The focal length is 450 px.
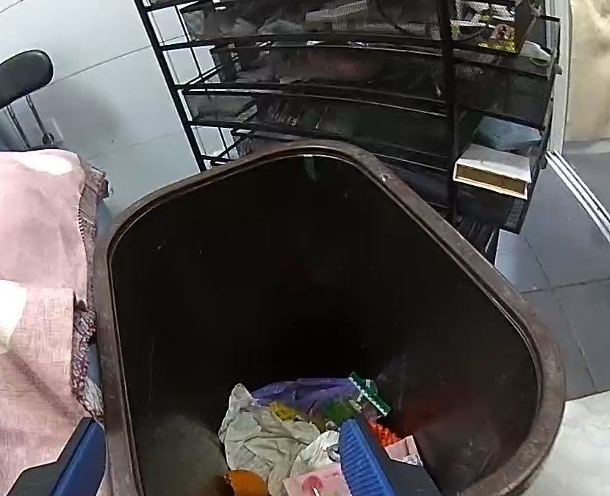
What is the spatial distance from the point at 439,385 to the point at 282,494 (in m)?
0.17

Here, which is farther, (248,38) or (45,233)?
(248,38)

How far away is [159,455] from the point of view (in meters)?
0.21

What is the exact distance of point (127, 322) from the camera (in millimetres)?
262

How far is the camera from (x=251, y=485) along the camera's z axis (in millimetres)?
361

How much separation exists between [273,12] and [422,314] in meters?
0.45

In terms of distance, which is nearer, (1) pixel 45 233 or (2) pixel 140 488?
(2) pixel 140 488

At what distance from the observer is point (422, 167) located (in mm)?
550

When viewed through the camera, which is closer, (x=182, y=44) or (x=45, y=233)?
(x=45, y=233)

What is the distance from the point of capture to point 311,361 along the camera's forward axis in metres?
0.47

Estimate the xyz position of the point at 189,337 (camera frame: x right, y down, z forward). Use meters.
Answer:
(-0.103, 0.080, 0.388)

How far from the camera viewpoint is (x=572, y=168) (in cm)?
133.2

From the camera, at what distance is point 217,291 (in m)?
0.39

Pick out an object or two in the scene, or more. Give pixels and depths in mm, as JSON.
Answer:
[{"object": "bin", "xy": [550, 382], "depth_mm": 169}]

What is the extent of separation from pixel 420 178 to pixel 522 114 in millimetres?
162

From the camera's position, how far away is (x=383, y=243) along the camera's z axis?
1.082 feet

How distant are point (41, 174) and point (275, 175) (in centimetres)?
22.2

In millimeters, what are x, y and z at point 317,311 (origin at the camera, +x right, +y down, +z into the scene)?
(12, 60, 434)
